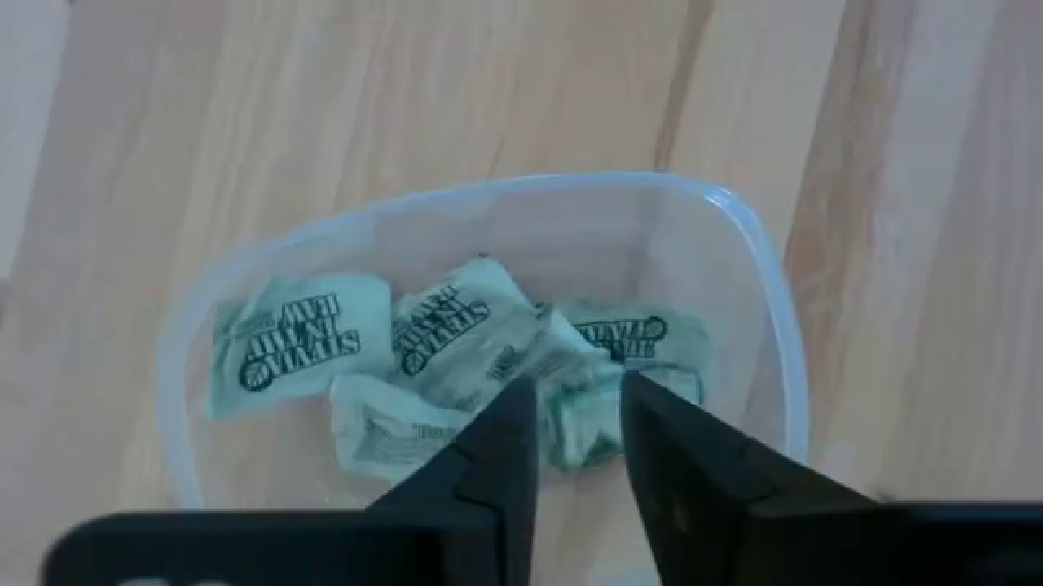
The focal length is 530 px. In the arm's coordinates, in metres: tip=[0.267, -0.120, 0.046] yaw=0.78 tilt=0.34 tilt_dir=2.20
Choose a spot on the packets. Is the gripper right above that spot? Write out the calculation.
Packets: at (473, 368)
Where the gripper would land: (559, 370)
Offset right in the picture: about -0.023 m
Offset up in the picture: about 0.000 m
Picture right, in the arm's axes = (cos(yaw), sin(yaw)) = (cos(0.78), sin(0.78)) = (0.711, 0.703)
Picture up, in the arm's axes = (-sin(yaw), cos(yaw)) = (-0.703, 0.711)
Move = offset right * picture right + offset up * picture up = -0.023 * (0.711, 0.703) + 0.000 * (-0.703, 0.711) = (-0.016, -0.016) m
Goal = tip + move = (0.267, -0.120) + (-0.016, -0.016) = (0.251, -0.136) m
Length of the move = sqrt((-0.016)^2 + (-0.016)^2) = 0.023 m
Lined up (within 0.02 m)? 0.023 >= 0.02, so no
